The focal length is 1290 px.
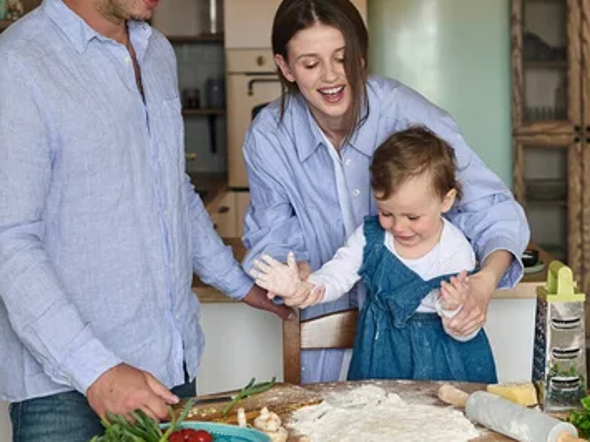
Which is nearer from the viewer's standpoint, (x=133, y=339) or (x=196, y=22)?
(x=133, y=339)

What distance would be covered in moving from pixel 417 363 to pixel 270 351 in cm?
91

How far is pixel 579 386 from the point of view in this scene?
7.19 feet

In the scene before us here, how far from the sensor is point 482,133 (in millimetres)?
6331

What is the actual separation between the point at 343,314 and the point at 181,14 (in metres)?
4.22

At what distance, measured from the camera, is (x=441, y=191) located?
255cm

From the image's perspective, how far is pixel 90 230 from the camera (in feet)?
7.28

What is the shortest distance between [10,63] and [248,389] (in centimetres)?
68

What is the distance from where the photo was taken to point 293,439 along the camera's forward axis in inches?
82.9

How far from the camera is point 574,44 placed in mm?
6198

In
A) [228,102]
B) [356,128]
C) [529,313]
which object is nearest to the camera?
[356,128]

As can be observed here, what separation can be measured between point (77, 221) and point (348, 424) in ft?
1.87

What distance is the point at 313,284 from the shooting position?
2571 millimetres

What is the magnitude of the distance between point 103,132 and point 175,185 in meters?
0.22

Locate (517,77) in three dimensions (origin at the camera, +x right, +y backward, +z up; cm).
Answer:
(108, -622, 70)

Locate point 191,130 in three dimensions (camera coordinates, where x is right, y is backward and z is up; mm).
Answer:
(-537, -6765, 473)

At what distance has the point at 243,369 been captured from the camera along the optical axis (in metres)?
3.46

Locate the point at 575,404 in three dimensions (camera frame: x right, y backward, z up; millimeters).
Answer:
(481, -2193, -315)

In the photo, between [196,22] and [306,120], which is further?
[196,22]

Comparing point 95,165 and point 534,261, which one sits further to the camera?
point 534,261

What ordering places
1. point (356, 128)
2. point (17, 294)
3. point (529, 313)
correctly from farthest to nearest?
point (529, 313) > point (356, 128) > point (17, 294)

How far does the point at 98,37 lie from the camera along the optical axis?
7.41 feet

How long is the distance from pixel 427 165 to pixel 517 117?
12.6ft
